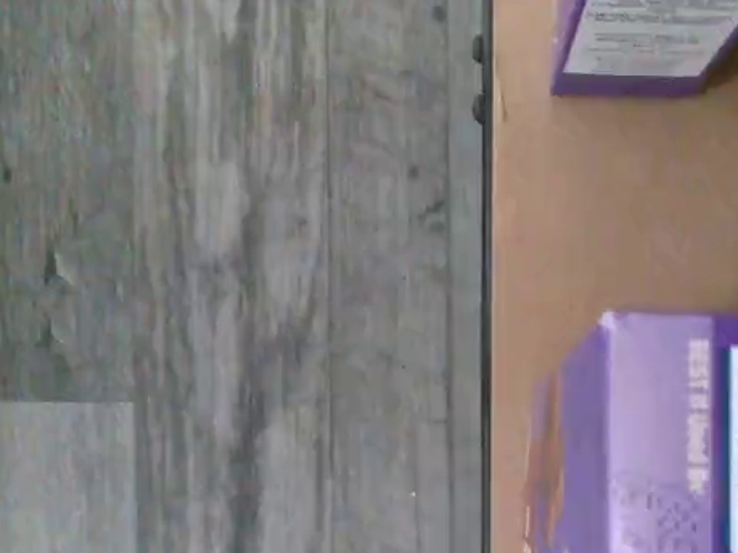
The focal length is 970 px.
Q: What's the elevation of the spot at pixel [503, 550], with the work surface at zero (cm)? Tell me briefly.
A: Its height is 0.0 cm.
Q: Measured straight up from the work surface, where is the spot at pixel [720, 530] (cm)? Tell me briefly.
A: Its height is 20.1 cm.
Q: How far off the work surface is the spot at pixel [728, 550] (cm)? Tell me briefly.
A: It's 20.2 cm up.
